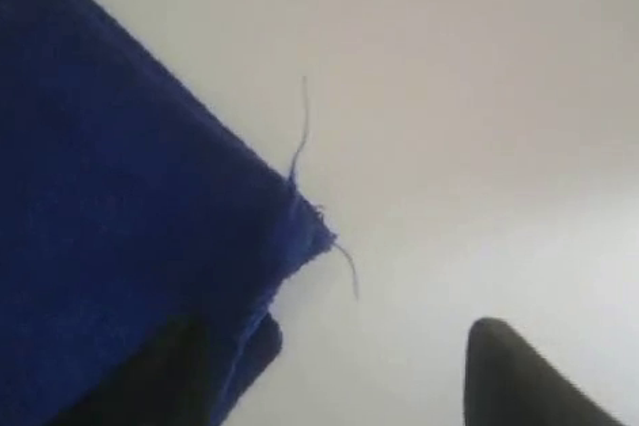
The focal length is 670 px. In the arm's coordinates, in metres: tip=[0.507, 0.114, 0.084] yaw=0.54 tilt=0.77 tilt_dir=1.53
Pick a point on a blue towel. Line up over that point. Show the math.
Blue towel: at (86, 209)
Spot straight below the gripper: (203, 366)
Gap right in the picture: about -0.036 m
Gap up in the picture: about 0.040 m
Picture right, in the arm's axes = (cos(yaw), sin(yaw)) = (cos(0.54), sin(0.54)) = (0.858, 0.514)
Picture up, in the arm's axes = (-sin(yaw), cos(yaw)) = (-0.514, 0.858)
Move = gap right * picture right + gap up * picture up = -0.036 * (0.858, 0.514) + 0.040 * (-0.514, 0.858) = (-0.051, 0.016) m
Target = tip + move = (0.507, 0.114) + (-0.051, 0.016) = (0.456, 0.130) m
Distance to move = sqrt((-0.051)^2 + 0.016^2) = 0.053 m
Lined up before moving (within 0.02 m)? 0.053 >= 0.02, so no
